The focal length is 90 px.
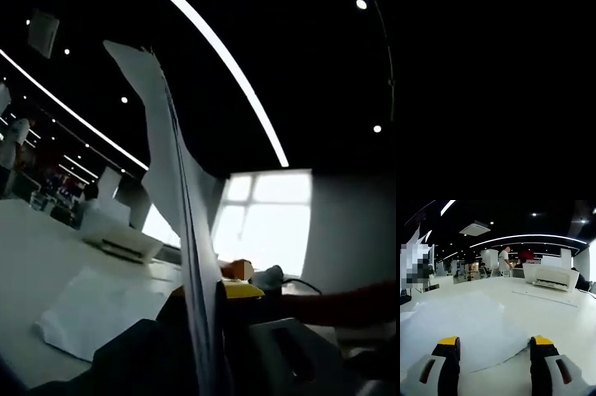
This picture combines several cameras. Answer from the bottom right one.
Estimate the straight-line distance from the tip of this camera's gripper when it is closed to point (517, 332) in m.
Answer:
0.027

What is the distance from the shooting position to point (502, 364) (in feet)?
0.256

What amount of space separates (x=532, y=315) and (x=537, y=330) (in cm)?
5.5

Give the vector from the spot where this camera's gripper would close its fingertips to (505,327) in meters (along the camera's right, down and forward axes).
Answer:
(0.006, -0.004, 0.019)

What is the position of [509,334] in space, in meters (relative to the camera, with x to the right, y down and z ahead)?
(0.019, 0.059, 0.129)

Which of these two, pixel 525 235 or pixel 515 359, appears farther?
pixel 525 235

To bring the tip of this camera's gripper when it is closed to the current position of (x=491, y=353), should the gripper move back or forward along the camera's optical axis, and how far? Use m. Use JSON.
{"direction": "back", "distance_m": 0.033}

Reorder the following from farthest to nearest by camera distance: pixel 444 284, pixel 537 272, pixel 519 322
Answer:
pixel 444 284, pixel 537 272, pixel 519 322

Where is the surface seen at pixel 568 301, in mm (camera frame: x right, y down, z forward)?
(288, 13, 261)

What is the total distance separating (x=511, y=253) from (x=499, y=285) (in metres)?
5.064

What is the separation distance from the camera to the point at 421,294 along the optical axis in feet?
1.131

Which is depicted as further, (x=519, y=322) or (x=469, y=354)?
(x=519, y=322)

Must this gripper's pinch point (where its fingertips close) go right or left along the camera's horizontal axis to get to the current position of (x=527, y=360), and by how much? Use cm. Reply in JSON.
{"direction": "right", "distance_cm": 3.0}

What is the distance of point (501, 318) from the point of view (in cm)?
17.7

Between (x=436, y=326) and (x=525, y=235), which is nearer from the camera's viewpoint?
(x=436, y=326)

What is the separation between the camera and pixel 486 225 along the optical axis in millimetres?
2329

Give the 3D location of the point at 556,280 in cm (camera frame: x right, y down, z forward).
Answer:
(41.7, -12.7, 49.9)

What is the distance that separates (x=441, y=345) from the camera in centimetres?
7.0

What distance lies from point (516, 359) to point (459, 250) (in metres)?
5.679

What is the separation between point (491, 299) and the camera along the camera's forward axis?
0.917 ft

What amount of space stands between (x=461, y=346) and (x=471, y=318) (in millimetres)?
79

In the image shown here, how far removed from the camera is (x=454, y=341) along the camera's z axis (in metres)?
0.083

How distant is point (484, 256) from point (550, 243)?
4.171m

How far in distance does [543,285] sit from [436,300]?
0.557 metres

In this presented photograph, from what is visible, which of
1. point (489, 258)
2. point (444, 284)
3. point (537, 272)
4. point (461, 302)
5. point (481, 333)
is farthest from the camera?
point (489, 258)

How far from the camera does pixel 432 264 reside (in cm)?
228.4

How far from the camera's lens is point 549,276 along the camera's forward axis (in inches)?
20.25
